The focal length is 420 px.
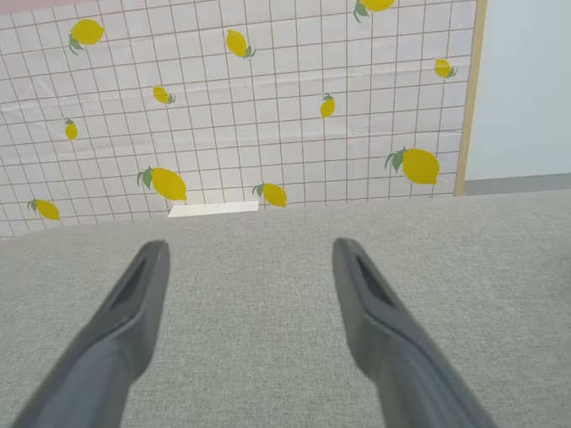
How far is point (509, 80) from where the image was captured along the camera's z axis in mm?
1055

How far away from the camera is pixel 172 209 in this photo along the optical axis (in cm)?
99.4

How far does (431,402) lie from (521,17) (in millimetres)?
1156

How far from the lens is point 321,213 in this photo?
0.460 meters

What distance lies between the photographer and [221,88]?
2.889 feet

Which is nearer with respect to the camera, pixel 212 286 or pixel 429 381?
pixel 429 381

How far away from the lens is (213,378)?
25.2 cm

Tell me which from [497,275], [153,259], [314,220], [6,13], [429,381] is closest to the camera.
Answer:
[429,381]

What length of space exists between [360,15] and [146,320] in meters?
0.870

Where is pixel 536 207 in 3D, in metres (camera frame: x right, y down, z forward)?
(0.247, -0.006, 0.438)

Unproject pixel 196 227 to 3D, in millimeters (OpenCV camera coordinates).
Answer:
(-99, 14, 447)

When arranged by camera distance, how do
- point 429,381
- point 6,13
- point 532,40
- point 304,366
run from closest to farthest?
1. point 429,381
2. point 304,366
3. point 6,13
4. point 532,40

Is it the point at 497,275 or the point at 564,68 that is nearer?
the point at 497,275

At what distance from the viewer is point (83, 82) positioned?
2.832 ft

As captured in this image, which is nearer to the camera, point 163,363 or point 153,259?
point 153,259

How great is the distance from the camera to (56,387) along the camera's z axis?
0.199ft

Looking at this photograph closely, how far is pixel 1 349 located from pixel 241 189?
73.4cm

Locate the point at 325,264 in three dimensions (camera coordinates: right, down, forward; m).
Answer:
(0.033, 0.043, 0.353)

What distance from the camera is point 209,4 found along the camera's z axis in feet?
2.645

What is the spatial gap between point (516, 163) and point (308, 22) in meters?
0.690

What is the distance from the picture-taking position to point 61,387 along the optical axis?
60 mm

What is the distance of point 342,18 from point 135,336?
2.849ft

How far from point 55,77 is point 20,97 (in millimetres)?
104
